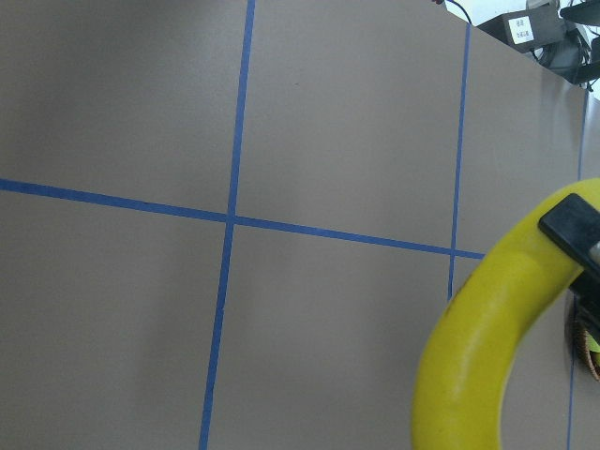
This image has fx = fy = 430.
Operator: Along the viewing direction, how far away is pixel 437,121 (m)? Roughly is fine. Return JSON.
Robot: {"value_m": 0.70}
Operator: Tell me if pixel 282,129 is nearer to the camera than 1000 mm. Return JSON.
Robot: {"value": true}
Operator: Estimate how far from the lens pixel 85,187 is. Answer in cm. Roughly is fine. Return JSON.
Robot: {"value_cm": 43}
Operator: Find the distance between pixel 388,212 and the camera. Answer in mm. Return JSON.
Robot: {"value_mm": 639}
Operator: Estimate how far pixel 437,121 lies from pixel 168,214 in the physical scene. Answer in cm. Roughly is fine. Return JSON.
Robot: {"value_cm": 46}
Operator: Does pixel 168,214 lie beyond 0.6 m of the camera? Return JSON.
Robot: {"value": false}
